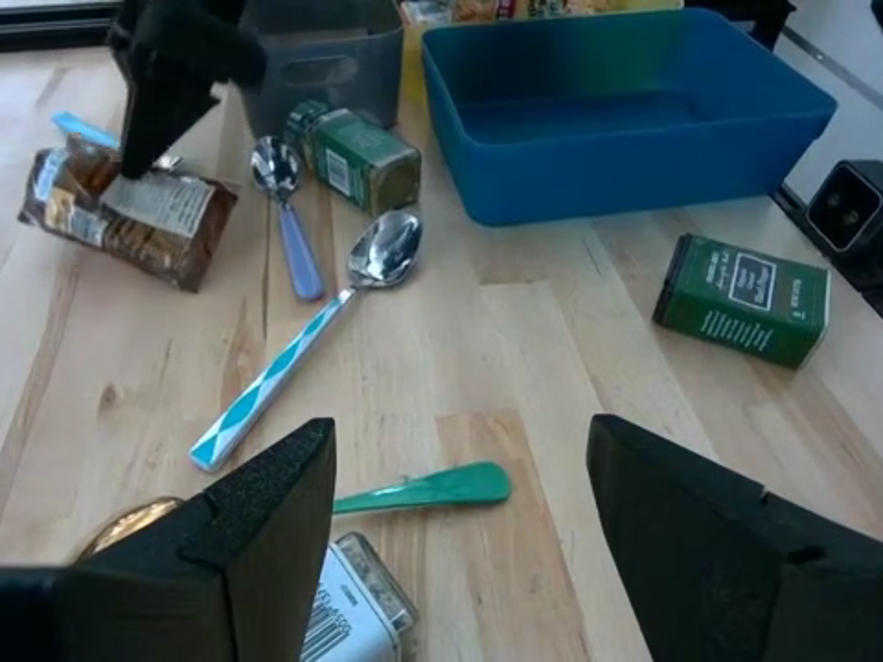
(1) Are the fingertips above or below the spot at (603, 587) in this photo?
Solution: above
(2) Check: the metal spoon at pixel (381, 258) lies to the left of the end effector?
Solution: yes
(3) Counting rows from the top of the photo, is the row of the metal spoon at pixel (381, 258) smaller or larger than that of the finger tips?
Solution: smaller
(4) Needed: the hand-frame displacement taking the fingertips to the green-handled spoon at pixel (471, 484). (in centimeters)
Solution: right: 2 cm; down: 10 cm; forward: 14 cm
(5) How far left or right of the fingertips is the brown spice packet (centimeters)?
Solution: left: 17 cm
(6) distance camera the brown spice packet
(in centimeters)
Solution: 37 cm
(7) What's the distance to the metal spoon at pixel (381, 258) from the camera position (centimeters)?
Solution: 37 cm
